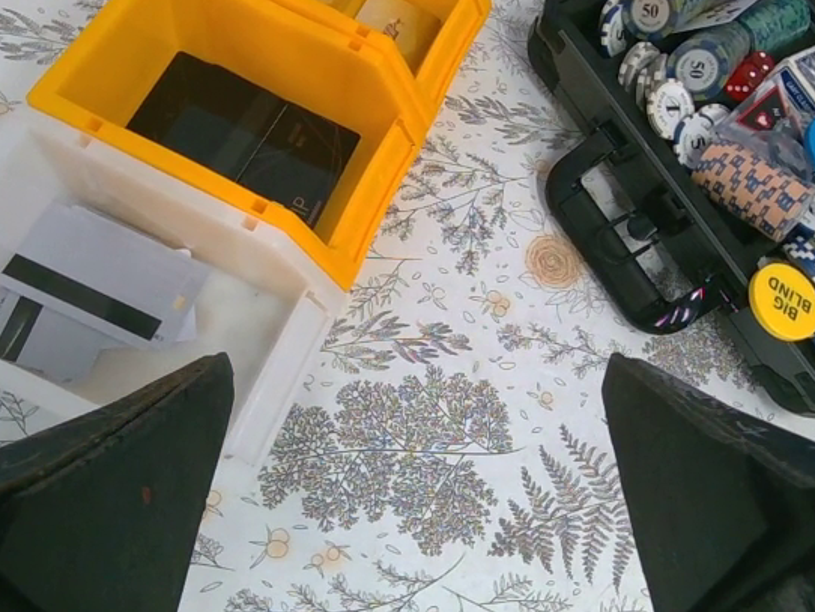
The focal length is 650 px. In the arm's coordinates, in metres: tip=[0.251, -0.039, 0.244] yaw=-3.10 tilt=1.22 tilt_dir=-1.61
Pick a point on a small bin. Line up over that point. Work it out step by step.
Small bin: pixel (182, 9)
Going straight down, the gripper lands at: (331, 458)
Offset right in the image ≈ -0.106 m
Offset up in the image ≈ 0.251 m
Image right, in the arm's axes = (cos(yaw), sin(yaw)) = (cos(-3.10), sin(-3.10)) = (-0.999, -0.042)
Image up, in the arm's axes = (-sin(yaw), cos(yaw)) = (0.042, -0.999)
Move = offset right × image right + offset up × image up = -0.106 × (-0.999, -0.042) + 0.251 × (0.042, -0.999) = (0.116, -0.246) m
Goal = tip + move = (0.251, -0.039) + (0.116, -0.246) = (0.367, -0.285) m
Length of the move = √(0.116² + (-0.246)²) = 0.272 m
Lined up already (within 0.02 m)? 0.272 ≥ 0.02, so no
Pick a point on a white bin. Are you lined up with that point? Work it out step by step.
White bin: pixel (271, 302)
Going straight down, the gripper lands at: (331, 458)
Offset right in the image ≈ -0.040 m
Offset up in the image ≈ 0.089 m
Image right, in the arm's axes = (cos(yaw), sin(yaw)) = (cos(-3.10), sin(-3.10)) = (-0.999, -0.042)
Image up, in the arm's axes = (-sin(yaw), cos(yaw)) = (0.042, -0.999)
Move = offset right × image right + offset up × image up = -0.040 × (-0.999, -0.042) + 0.089 × (0.042, -0.999) = (0.044, -0.087) m
Goal = tip + move = (0.251, -0.039) + (0.044, -0.087) = (0.295, -0.126) m
Length of the move = √(0.044² + (-0.087)²) = 0.097 m
Lined up (within 0.02 m)? 0.097 ≥ 0.02, so no
